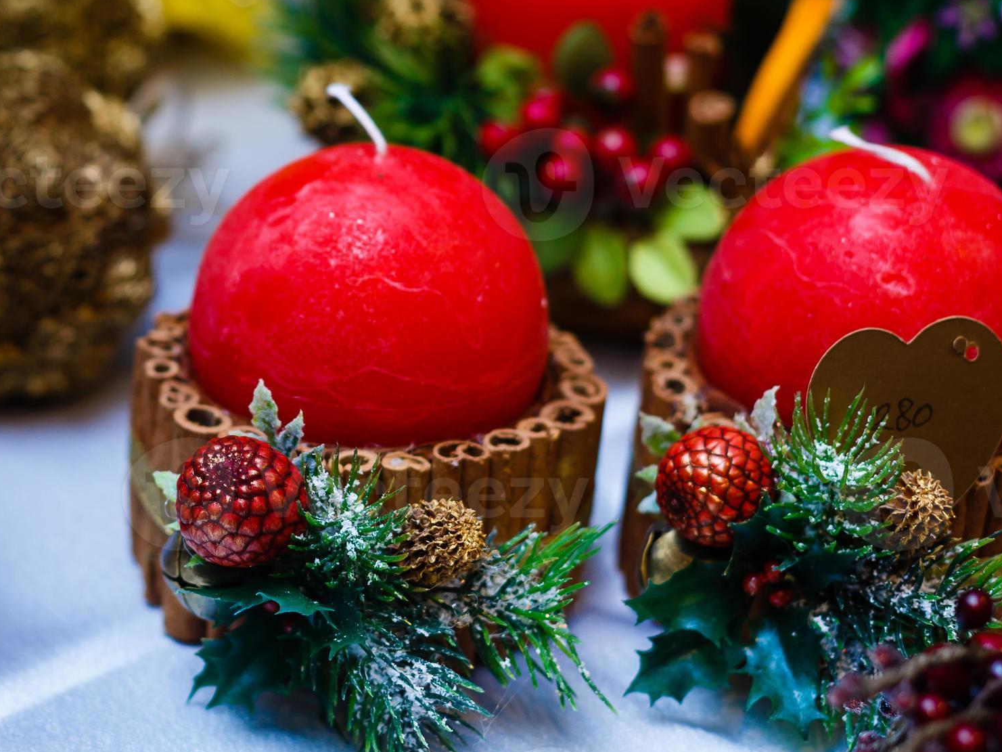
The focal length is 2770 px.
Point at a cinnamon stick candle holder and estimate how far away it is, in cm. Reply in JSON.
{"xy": [408, 474], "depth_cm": 59.9}
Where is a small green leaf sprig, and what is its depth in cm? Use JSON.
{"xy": [386, 618], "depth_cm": 58.8}
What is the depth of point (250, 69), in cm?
93.5
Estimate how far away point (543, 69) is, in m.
0.765
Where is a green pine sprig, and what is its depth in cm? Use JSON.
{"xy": [818, 573], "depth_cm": 58.9}
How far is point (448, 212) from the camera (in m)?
0.617
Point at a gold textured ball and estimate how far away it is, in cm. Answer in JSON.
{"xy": [16, 219], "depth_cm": 69.7}
